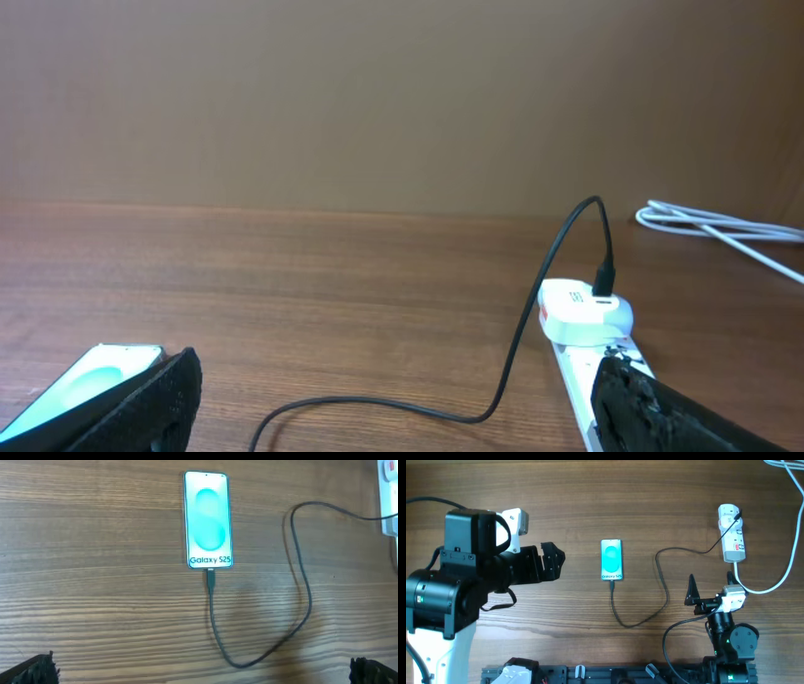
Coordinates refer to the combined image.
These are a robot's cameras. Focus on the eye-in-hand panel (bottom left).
How far from the camera would you say point (73, 670) is, in cm? Leave out the unit. 40.3
How far from the camera would you say point (67, 555) is, in cm? Leave out the unit. 40.8
How far from the camera would you say point (242, 586) is, in cm? Leave out the unit. 49.1
How far from the camera would you say point (334, 545) is, in cm? Leave out the unit. 55.9
